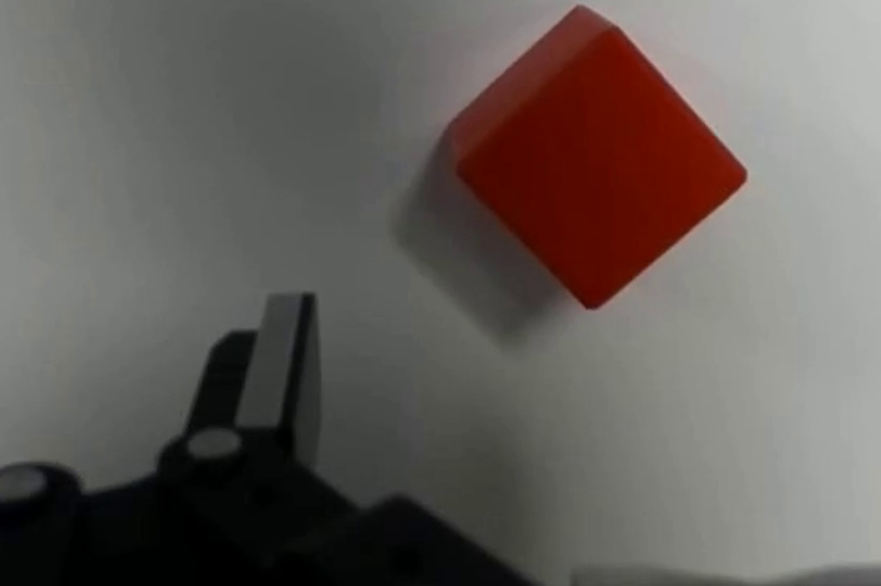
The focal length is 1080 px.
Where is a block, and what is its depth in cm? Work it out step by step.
Location: (596, 165)
Edges: (510, 230), (670, 85)
Size in the image = √((670 - 510)² + (230 - 85)²) = 216 px
True size ≈ 4.9 cm
Distance = focal length × true size / size in the image = 1080 × 4.9 / 216 = 24.5 cm
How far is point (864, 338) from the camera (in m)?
0.311
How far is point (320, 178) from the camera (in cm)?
30.0
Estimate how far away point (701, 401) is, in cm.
31.6
